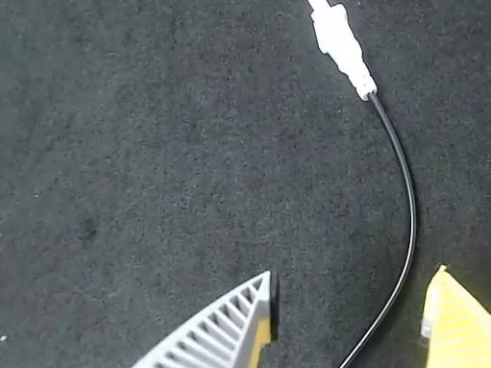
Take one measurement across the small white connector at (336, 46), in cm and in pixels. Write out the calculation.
Physical size ≈ 1.5 cm
Edge pixels: (323, 52), (355, 39)
Size in the image = √((355 - 323)² + (52 - 39)²) = 35 px
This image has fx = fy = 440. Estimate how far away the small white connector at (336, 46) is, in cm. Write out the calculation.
Depth = focal length × physical size / size in the image = 440 × 1.5 / 35 = 18.9 cm
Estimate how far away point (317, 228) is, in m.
0.178
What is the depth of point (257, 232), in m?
0.181
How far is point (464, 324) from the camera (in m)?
0.102
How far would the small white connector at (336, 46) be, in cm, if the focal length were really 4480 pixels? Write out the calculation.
Depth = focal length × physical size / size in the image = 4480 × 1.5 / 35 = 192.0 cm
